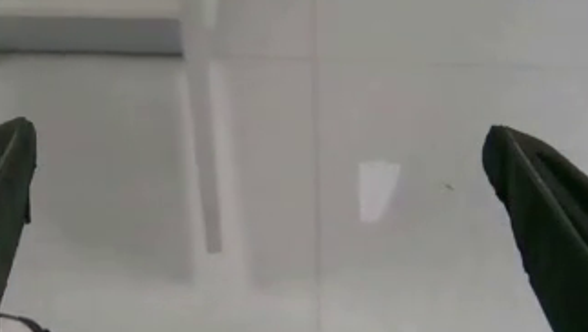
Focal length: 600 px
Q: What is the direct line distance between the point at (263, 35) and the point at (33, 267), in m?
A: 0.524
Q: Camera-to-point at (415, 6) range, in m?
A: 1.063
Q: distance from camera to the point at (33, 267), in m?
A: 0.761
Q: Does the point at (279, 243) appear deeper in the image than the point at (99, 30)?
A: no
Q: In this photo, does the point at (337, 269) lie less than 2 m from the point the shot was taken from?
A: yes
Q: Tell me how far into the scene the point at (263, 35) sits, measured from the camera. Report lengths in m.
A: 1.006
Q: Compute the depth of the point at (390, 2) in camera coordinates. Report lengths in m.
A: 1.065
